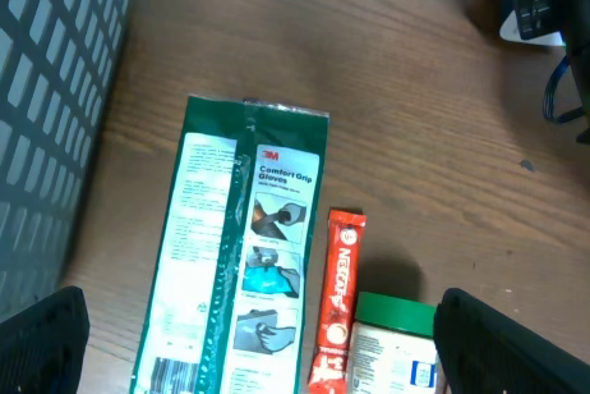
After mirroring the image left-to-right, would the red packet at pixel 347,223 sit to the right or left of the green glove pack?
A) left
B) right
A)
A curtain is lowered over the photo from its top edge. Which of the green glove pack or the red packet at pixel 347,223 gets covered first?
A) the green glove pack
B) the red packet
B)
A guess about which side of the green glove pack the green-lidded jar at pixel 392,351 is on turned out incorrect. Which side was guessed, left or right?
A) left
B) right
A)
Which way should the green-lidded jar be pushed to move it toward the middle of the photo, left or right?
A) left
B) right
A)
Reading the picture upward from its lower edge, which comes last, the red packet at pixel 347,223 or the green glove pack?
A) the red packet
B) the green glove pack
A)
